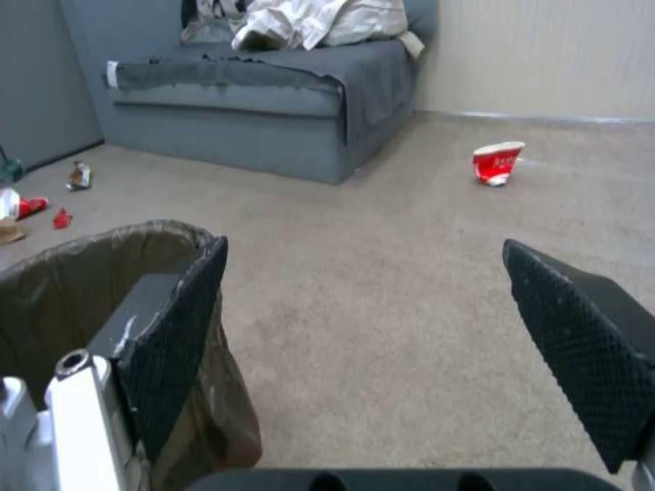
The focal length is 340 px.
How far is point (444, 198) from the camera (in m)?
0.95
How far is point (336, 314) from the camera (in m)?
0.65
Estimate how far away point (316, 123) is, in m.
1.01
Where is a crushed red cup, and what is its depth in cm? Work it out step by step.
Position in the image: (495, 161)
Edges: (473, 163), (514, 163)
Span in pixels = 514 − 473 = 41 px
Actual span ≈ 11.6 cm
Distance = focal length × actual span ÷ span in pixels = 340 × 11.6 ÷ 41 = 96.2 cm
